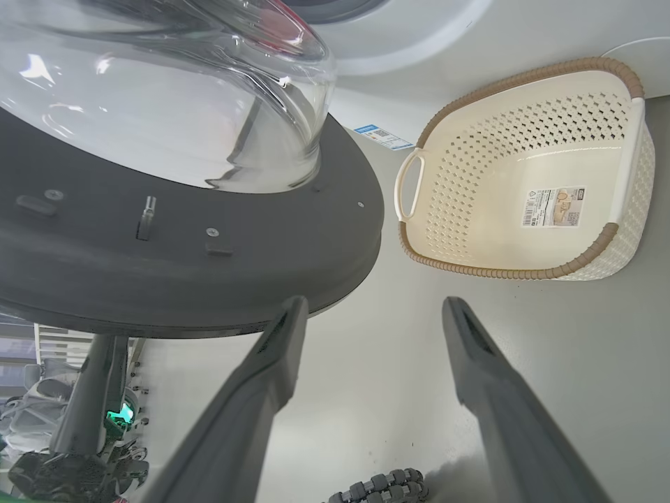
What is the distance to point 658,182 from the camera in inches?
13.58

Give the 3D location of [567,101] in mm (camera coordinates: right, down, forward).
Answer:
(256, -166, 354)

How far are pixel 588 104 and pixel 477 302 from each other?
0.301 meters

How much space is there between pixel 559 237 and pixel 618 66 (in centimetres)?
20.6

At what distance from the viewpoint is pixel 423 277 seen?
24.90 inches

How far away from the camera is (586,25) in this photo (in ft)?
0.877

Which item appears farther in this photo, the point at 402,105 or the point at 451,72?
the point at 402,105

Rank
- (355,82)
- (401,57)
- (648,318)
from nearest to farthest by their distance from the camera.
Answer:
(648,318)
(401,57)
(355,82)

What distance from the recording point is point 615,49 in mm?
279

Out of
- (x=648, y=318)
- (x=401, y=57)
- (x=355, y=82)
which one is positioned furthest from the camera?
(x=355, y=82)

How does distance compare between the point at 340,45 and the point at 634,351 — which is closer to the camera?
the point at 634,351

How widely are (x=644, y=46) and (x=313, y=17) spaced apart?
343 mm

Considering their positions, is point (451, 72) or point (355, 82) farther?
point (355, 82)

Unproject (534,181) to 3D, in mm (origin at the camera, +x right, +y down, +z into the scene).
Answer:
(291, -101, 475)

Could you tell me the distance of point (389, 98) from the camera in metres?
0.506

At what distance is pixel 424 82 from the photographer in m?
0.438

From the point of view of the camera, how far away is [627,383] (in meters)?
0.334

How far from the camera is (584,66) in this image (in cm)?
30.7

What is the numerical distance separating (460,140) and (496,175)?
93 millimetres

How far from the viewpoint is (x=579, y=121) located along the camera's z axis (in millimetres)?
370

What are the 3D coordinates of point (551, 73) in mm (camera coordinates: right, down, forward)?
(225, -186, 334)

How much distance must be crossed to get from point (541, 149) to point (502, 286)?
20.2cm

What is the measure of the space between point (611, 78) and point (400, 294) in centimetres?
47.5
